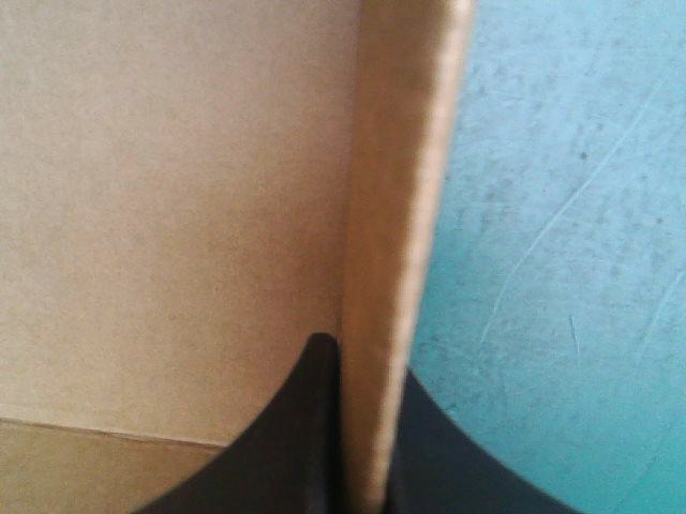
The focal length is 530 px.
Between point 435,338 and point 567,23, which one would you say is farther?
point 435,338

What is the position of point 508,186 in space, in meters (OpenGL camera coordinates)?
(0.051, 0.014, -0.163)

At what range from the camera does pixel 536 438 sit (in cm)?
17.8

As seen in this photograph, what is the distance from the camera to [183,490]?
0.208 feet

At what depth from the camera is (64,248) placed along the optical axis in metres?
0.17

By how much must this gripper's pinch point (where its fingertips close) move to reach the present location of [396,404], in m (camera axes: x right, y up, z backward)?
(0.007, 0.004, 0.036)

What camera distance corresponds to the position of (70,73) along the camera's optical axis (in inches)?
6.22

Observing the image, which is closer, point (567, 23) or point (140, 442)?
point (567, 23)

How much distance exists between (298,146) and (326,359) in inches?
3.02

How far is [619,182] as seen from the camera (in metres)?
0.16

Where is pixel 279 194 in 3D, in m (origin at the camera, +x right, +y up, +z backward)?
(-0.019, 0.012, -0.163)

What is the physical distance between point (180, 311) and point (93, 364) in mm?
35

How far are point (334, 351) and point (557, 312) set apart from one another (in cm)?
9.3

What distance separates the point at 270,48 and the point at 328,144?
0.03 meters

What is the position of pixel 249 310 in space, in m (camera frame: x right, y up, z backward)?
(-0.030, -0.025, -0.169)

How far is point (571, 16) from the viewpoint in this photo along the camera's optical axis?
0.499 ft

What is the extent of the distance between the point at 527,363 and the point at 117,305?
0.13 m

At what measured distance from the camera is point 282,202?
16.3cm

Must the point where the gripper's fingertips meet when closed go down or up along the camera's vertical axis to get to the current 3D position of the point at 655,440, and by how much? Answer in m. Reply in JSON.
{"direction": "down", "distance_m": 0.037}

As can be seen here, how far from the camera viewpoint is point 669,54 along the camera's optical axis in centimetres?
15.3

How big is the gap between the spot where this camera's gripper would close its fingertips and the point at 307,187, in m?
0.06

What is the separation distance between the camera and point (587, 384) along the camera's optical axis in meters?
0.17

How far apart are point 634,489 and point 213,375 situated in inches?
5.74

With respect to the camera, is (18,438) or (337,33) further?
(18,438)

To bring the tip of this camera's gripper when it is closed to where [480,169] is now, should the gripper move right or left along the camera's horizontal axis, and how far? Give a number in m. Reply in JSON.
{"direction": "right", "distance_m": 0.041}
